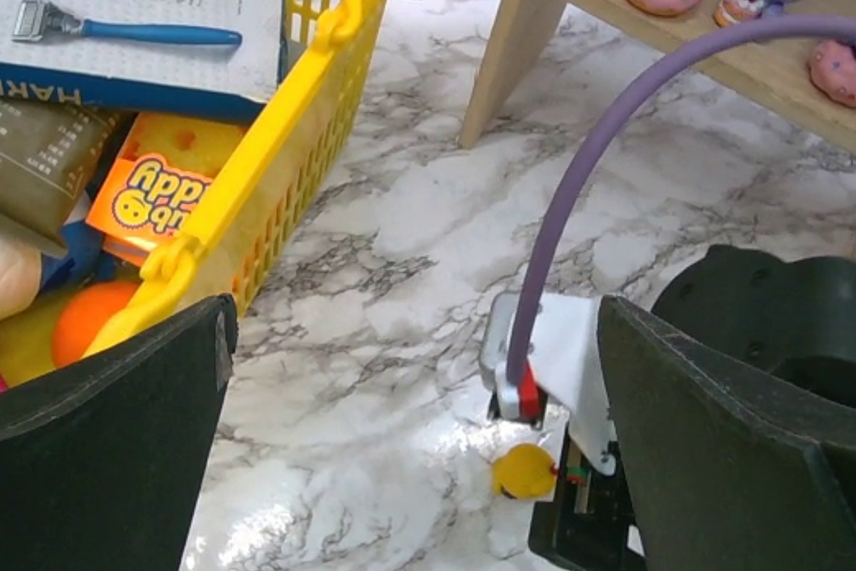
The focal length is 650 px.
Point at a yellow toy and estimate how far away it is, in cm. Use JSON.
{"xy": [524, 474], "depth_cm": 44.1}
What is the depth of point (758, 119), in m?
0.705
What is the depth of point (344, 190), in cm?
57.4
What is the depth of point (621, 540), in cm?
29.0
